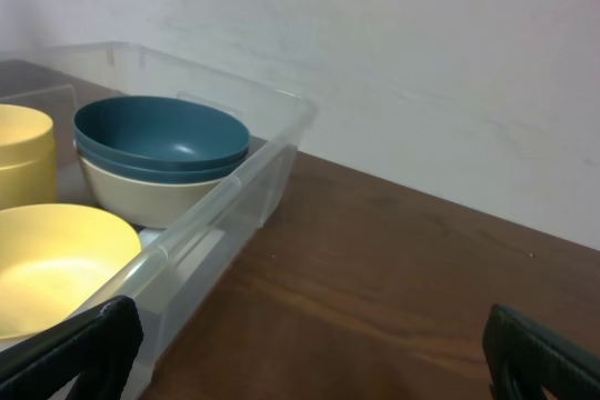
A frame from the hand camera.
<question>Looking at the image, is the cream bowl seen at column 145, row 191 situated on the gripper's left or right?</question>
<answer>Left, I think.</answer>
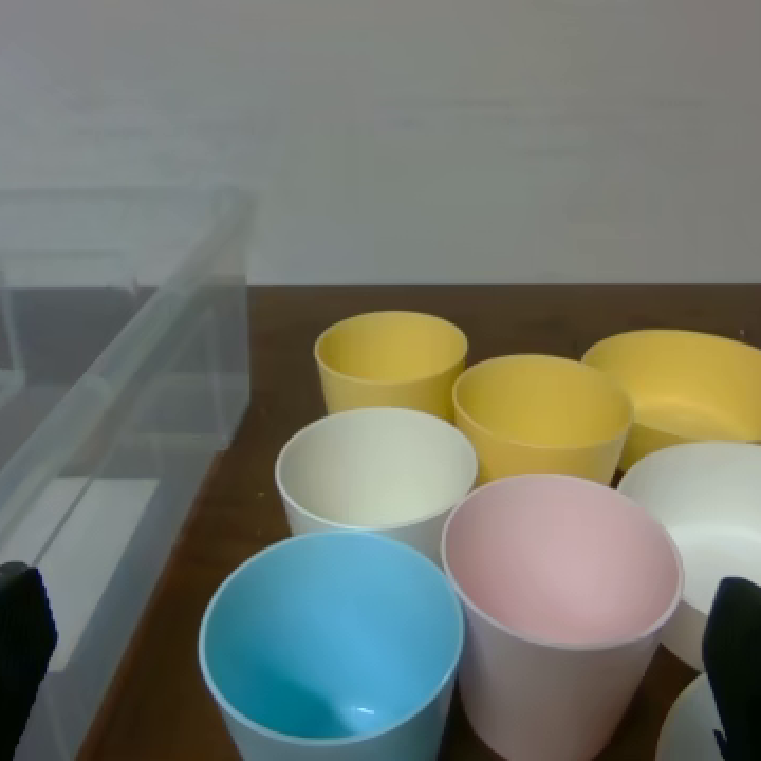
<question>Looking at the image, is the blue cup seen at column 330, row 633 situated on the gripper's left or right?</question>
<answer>Left, I think.</answer>
